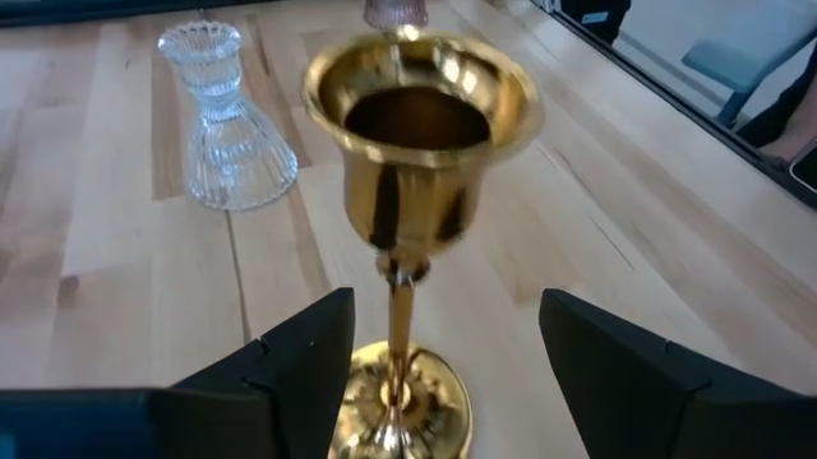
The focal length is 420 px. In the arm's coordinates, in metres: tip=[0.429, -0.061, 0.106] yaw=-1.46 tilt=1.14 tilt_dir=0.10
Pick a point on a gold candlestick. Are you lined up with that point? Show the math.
Gold candlestick: pixel (407, 230)
Going straight down, the gripper lands at: (450, 305)
Offset right in the picture: about -0.011 m
Offset up in the picture: about -0.002 m
Picture right, in the arm's axes = (cos(yaw), sin(yaw)) = (cos(-1.46), sin(-1.46)) = (0.111, -0.994)
Picture up, in the arm's axes = (-sin(yaw), cos(yaw)) = (0.994, 0.111)
Move = offset right * picture right + offset up * picture up = -0.011 * (0.111, -0.994) + (-0.002) * (0.994, 0.111) = (-0.003, 0.011) m
Target = tip + move = (0.429, -0.061) + (-0.003, 0.011) = (0.426, -0.050) m
Length of the move = sqrt((-0.003)^2 + 0.011^2) = 0.011 m
Lined up (within 0.02 m)? 0.011 < 0.02, so yes
